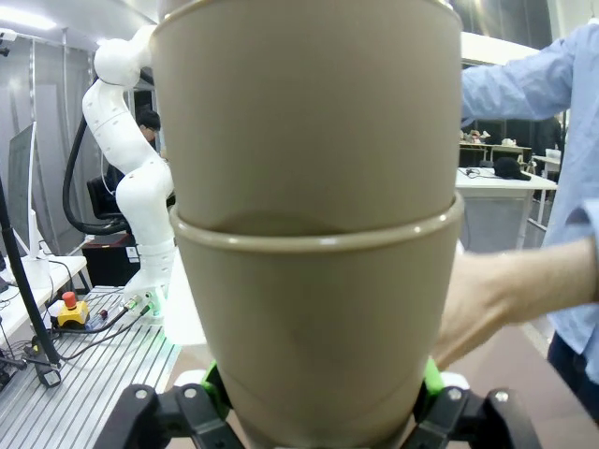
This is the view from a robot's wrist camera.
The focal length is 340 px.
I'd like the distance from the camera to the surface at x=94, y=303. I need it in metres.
0.911 metres
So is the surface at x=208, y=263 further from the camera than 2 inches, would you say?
yes
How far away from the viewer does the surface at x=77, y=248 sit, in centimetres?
383.1 centimetres
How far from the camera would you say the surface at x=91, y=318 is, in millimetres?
806 millimetres
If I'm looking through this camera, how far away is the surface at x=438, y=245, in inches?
2.5 inches
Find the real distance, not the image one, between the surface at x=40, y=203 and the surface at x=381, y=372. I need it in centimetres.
434.0 centimetres
